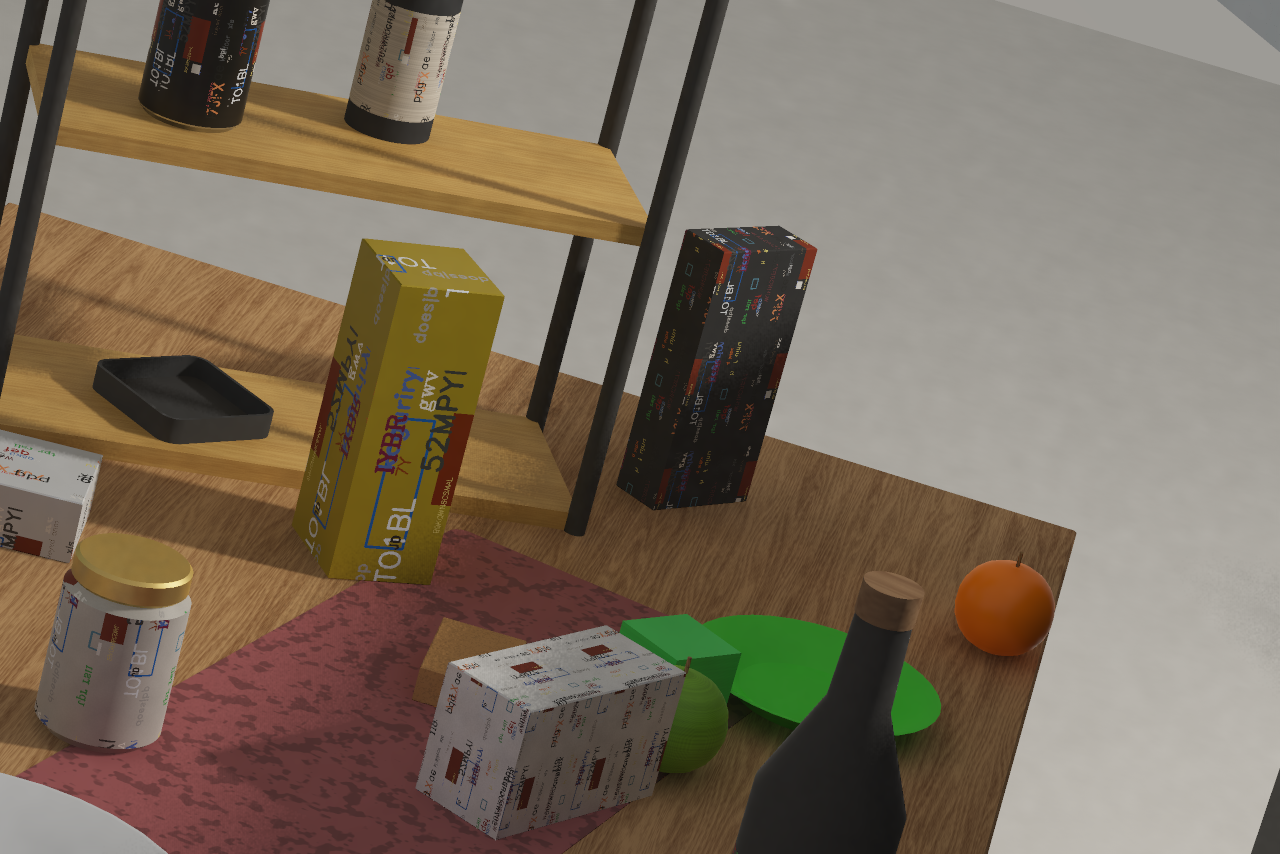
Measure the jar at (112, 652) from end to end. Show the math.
Real span ≈ 11.9 cm
Edges: (90, 750), (140, 537)
Span in pixels = √((140 − 90)² + (750 − 537)²) = 219 px
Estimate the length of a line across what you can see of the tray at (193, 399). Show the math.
Real span ≈ 9.7 cm
Edges: (111, 403), (256, 396)
Span in pixels = √((256 − 111)² + (403 − 396)²) = 145 px
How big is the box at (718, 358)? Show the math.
Real span ≈ 19.4 cm
Edges: (678, 507), (754, 227)
Span in pixels = √((754 − 678)² + (507 − 227)²) = 290 px
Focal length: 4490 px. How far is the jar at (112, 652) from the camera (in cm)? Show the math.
Distance = focal length × real span ÷ span in pixels = 4490 × 11.9 ÷ 219 = 244.0 cm
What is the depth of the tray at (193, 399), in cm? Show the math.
Distance = focal length × real span ÷ span in pixels = 4490 × 9.7 ÷ 145 = 300.4 cm
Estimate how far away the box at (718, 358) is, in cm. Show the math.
Distance = focal length × real span ÷ span in pixels = 4490 × 19.4 ÷ 290 = 300.4 cm
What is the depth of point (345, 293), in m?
5.036
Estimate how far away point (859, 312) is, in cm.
543.3
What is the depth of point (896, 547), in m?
3.023
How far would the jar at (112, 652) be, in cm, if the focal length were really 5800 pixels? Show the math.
Distance = focal length × real span ÷ span in pixels = 5800 × 11.9 ÷ 219 = 315.2 cm
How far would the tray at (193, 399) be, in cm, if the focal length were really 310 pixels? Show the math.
Distance = focal length × real span ÷ span in pixels = 310 × 9.7 ÷ 145 = 20.7 cm
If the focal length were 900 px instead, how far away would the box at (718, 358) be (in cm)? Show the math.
Distance = focal length × real span ÷ span in pixels = 900 × 19.4 ÷ 290 = 60.2 cm
